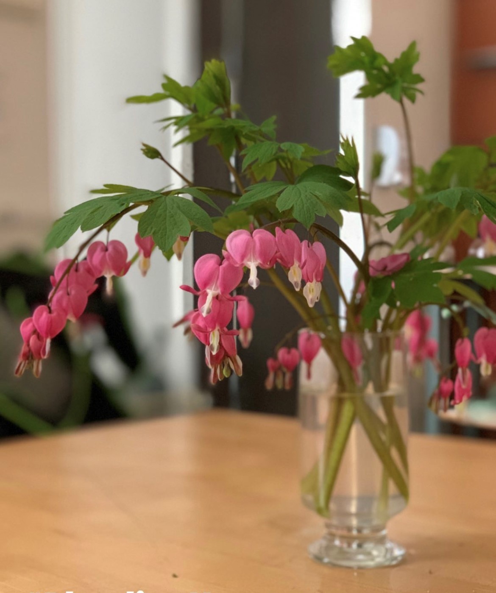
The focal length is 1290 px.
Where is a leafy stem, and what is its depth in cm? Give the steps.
Location: (408, 148)
Edge pixels: (402, 96), (413, 200)
Apparent size = √((413 - 402)² + (200 - 96)²) = 105 px
True size ≈ 6.1 cm
Distance = focal length · true size / apparent size = 1290 · 6.1 / 105 = 74.9 cm
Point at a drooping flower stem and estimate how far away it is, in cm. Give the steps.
Location: (89, 242)
Edge pixels: (47, 303), (142, 201)
Apparent size = √((142 - 47)² + (303 - 201)²) = 139 px
True size ≈ 6.7 cm
Distance = focal length · true size / apparent size = 1290 · 6.7 / 139 = 62.2 cm
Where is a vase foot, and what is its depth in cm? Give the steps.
Location: (356, 549)
Edge pixels: (308, 548), (404, 550)
Apparent size = √((404 - 308)² + (550 - 548)²) = 96 px
True size ≈ 5.4 cm
Distance = focal length · true size / apparent size = 1290 · 5.4 / 96 = 72.6 cm
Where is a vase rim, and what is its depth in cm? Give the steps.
Location: (359, 332)
Edge pixels: (298, 331), (403, 334)
Apparent size = √((403 - 298)² + (334 - 331)²) = 105 px
True size ≈ 5.9 cm
Distance = focal length · true size / apparent size = 1290 · 5.9 / 105 = 72.5 cm
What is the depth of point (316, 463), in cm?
72.5
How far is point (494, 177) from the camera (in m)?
0.728
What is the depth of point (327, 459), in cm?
71.7
